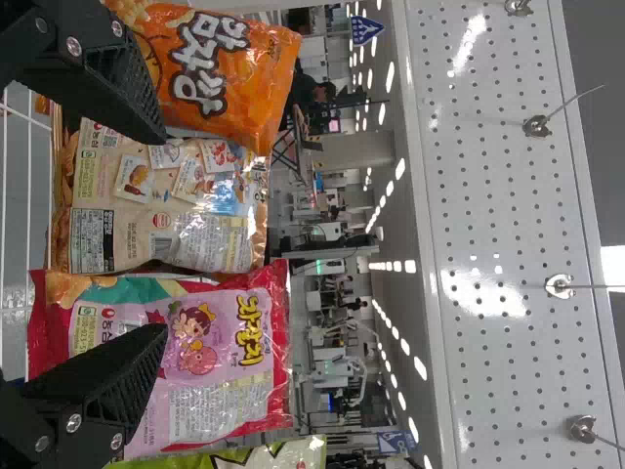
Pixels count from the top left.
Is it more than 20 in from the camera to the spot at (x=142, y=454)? No.
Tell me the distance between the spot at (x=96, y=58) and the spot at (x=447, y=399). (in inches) Around 16.2 in.
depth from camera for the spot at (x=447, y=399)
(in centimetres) Roughly 39.6 cm from the viewpoint.
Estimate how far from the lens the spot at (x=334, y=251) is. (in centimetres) I'd say 433.2 cm.
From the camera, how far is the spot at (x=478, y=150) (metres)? Maybe 0.421 m.
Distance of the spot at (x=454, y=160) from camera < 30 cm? No.
